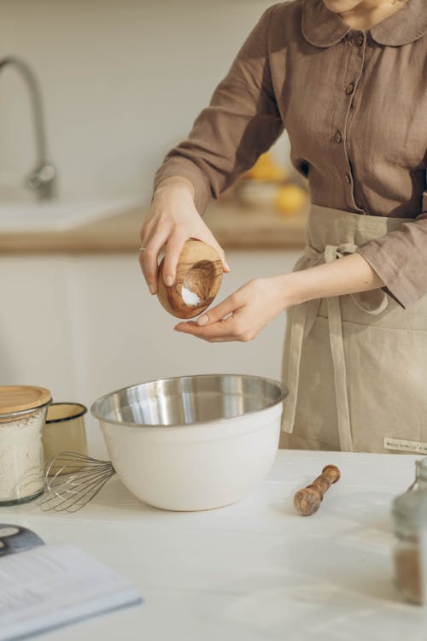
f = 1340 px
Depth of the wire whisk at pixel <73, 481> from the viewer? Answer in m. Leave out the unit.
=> 1.800
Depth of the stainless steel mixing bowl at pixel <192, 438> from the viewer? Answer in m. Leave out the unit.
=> 1.605
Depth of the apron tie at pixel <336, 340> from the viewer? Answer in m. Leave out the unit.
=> 2.045
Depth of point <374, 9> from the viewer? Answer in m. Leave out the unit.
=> 1.942
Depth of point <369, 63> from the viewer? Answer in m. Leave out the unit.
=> 1.938
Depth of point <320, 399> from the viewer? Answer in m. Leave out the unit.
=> 2.093
